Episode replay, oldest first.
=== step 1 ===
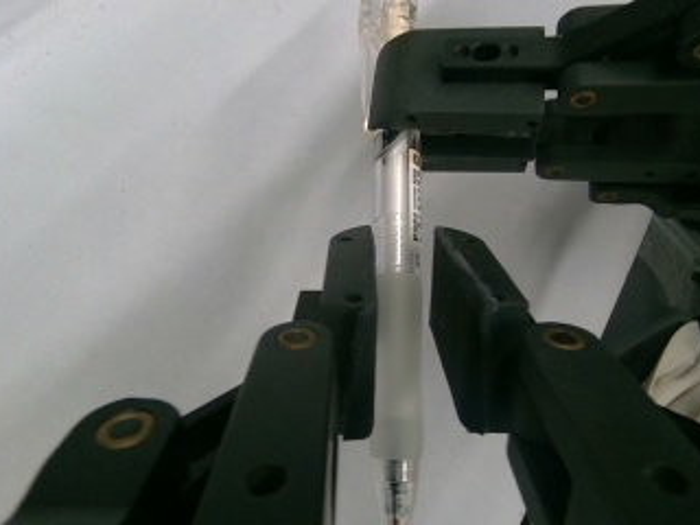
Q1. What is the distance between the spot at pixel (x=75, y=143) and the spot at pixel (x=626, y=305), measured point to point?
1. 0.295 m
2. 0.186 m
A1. 1. 0.295 m

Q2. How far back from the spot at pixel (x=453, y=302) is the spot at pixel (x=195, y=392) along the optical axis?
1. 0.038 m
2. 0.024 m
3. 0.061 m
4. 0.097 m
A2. 3. 0.061 m

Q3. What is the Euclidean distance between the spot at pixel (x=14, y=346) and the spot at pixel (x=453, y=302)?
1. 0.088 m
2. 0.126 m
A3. 2. 0.126 m

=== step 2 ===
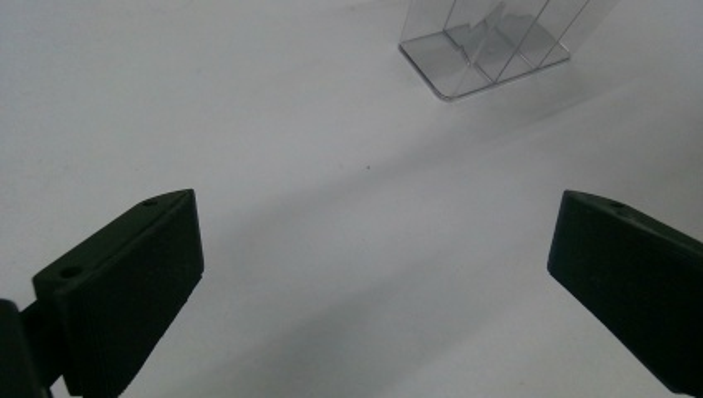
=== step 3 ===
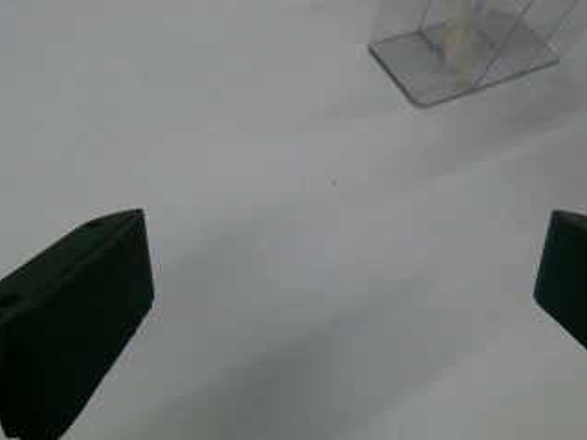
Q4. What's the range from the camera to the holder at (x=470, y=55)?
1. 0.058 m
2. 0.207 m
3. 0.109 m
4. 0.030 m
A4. 2. 0.207 m

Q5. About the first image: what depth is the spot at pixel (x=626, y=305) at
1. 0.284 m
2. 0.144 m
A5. 1. 0.284 m

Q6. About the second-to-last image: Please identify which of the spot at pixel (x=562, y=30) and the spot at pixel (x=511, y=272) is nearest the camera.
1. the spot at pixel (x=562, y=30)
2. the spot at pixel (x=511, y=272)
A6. 2. the spot at pixel (x=511, y=272)

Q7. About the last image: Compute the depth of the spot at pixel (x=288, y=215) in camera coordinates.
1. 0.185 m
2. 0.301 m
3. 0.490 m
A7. 1. 0.185 m

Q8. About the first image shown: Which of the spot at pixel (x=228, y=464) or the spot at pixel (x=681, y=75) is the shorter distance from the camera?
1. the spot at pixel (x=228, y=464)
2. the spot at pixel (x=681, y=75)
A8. 1. the spot at pixel (x=228, y=464)

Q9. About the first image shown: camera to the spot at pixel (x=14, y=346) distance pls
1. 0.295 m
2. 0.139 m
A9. 2. 0.139 m

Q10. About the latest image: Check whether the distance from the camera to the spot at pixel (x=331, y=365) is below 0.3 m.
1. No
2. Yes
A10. 2. Yes

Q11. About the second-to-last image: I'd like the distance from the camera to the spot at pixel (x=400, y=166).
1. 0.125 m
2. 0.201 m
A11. 2. 0.201 m

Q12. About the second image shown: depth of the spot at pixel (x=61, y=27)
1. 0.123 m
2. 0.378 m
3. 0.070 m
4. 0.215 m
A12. 4. 0.215 m

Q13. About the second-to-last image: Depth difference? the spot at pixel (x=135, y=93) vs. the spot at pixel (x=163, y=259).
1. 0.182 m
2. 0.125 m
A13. 2. 0.125 m

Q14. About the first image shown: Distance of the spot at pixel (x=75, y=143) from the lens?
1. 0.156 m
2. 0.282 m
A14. 1. 0.156 m

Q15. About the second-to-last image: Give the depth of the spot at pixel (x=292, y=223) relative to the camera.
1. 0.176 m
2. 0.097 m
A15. 1. 0.176 m

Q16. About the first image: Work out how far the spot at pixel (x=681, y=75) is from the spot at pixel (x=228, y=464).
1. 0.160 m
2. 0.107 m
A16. 2. 0.107 m

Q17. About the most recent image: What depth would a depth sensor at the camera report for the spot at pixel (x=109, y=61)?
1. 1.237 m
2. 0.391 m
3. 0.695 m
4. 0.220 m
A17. 4. 0.220 m

